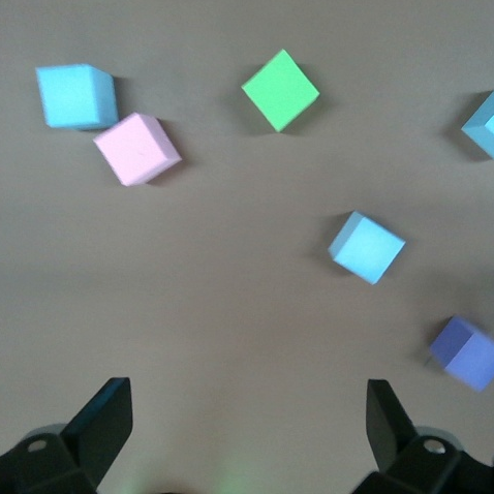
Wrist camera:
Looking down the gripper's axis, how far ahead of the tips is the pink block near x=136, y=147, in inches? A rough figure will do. about 12 in
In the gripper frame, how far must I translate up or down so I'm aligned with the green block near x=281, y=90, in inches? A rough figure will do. up: 8 in
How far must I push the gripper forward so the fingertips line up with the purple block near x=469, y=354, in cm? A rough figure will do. about 33 cm
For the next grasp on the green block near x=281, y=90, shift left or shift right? right
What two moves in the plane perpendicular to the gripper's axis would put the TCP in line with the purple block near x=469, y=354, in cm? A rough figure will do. right: 26 cm, down: 10 cm
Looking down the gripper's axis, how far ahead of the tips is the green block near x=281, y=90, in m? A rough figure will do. about 0.29 m
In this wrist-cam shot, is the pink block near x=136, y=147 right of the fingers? nope
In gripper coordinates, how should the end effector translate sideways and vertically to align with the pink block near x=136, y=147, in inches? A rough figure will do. left: 6 in, up: 6 in
